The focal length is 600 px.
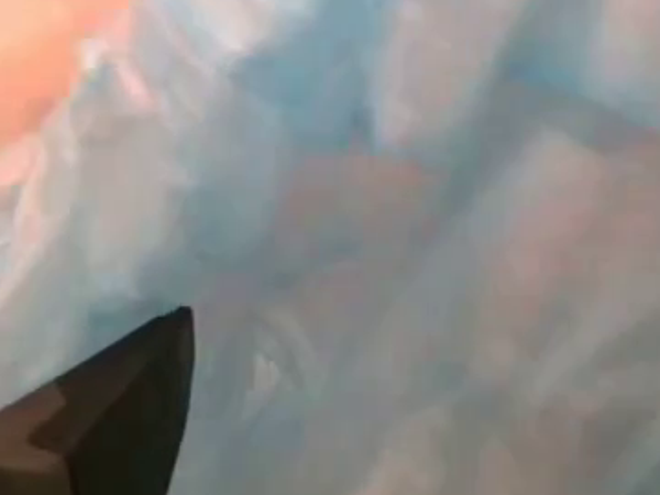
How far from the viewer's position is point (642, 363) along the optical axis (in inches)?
8.38

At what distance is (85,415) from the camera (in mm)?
66

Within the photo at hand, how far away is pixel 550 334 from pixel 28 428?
0.613 feet

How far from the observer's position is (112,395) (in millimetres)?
72

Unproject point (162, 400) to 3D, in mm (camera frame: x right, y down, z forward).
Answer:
(-24, 22, 84)

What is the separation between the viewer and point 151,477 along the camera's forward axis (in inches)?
3.25

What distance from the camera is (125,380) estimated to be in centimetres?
7.6

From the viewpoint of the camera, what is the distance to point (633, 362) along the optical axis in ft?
0.699

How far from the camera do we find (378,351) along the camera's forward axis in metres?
0.214

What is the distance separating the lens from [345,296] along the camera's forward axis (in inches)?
8.48

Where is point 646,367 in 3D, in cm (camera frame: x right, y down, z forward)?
(10.7, 4.1, 21.3)

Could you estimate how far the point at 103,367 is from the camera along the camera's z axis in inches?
3.08

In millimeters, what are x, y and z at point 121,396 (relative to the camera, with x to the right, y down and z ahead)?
(-26, 18, 72)
